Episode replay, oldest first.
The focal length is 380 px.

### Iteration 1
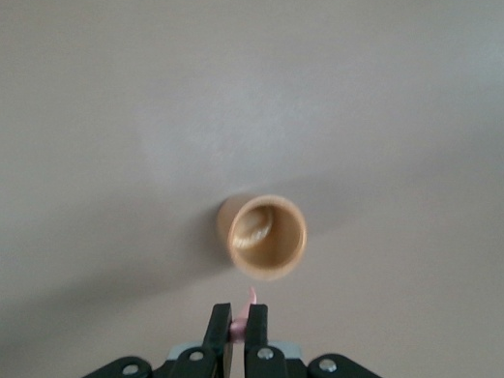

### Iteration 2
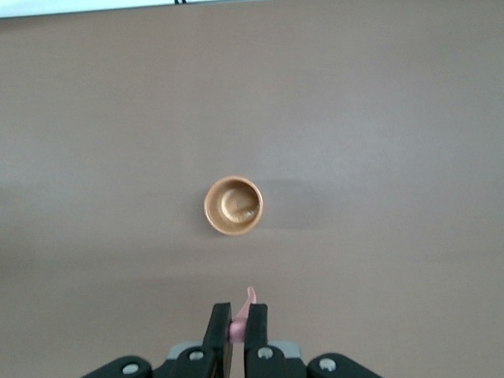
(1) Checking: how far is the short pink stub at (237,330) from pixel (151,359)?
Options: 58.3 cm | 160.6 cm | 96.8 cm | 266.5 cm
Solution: 58.3 cm
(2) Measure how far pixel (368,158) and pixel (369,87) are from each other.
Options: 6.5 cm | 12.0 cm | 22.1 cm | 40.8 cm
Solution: 12.0 cm
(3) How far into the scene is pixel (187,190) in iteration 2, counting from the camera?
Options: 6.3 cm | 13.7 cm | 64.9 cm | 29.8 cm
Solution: 64.9 cm
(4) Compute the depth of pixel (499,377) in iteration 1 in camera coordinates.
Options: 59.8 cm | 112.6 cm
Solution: 59.8 cm
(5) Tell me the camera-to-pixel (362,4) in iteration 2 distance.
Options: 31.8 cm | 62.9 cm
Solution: 62.9 cm
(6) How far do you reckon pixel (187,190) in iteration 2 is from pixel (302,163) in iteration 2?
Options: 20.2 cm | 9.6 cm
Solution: 20.2 cm
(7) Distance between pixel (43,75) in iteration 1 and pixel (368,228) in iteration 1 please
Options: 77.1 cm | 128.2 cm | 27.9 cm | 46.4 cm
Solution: 46.4 cm
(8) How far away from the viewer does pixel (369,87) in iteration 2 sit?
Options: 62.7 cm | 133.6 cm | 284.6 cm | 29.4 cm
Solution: 62.7 cm
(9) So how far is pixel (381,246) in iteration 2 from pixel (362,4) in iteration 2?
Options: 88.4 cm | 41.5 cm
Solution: 41.5 cm
